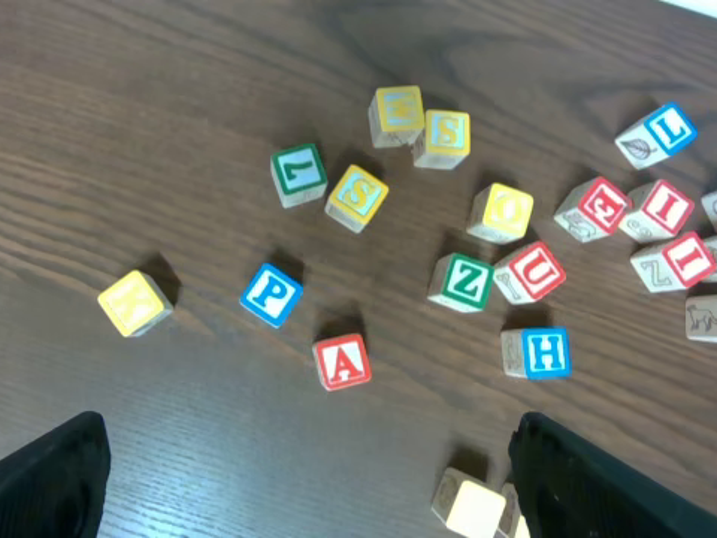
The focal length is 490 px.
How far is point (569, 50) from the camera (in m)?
0.373
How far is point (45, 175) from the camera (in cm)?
33.4
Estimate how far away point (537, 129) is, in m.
0.362
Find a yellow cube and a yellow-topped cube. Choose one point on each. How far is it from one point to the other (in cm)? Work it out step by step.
Yellow cube: pixel (357, 196), depth ≈ 31.5 cm
Yellow-topped cube: pixel (398, 121), depth ≈ 32.3 cm
Offset across the image ≈ 5.8 cm
Depth offset = 32.3 − 31.5 = 0.8 cm
Distance = √(offset across the image² + depth offset²) = √(5.8² + 0.8²) = 5.9 cm
